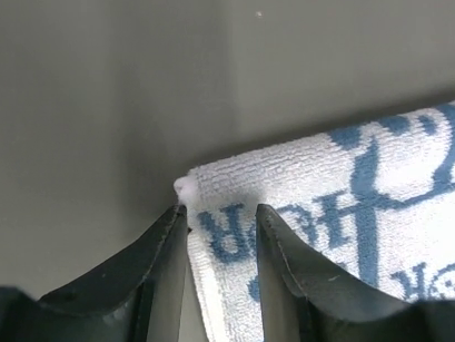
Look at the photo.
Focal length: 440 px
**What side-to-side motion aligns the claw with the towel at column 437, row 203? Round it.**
Right by 9 cm.

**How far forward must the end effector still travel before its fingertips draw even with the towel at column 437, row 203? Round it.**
2 cm.

